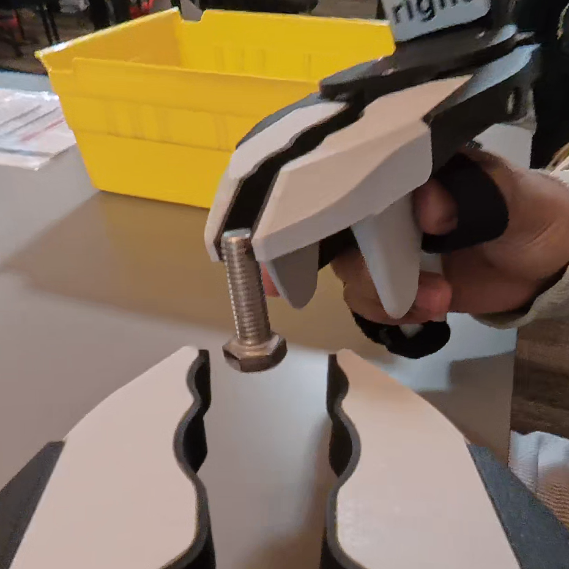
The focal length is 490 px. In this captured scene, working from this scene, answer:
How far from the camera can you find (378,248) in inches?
5.81

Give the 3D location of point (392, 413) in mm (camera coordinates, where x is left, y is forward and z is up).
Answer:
(-22, 98, -27)

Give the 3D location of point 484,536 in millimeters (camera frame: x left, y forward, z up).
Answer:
(-30, 68, -38)

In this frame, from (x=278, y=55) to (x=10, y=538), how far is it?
532mm

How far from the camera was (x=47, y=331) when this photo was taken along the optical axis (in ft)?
0.972

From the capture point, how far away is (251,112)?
361 mm

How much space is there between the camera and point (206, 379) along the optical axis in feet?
0.385

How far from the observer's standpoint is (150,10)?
323.3cm

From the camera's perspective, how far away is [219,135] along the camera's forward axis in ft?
1.248

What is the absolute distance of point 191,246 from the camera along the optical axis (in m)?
0.381

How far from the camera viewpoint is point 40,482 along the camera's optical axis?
7.8 centimetres

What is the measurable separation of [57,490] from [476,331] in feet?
0.901

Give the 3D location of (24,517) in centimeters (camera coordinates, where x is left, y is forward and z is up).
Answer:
(4.1, 7.1, -3.7)

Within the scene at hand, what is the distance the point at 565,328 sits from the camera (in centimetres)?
148.0
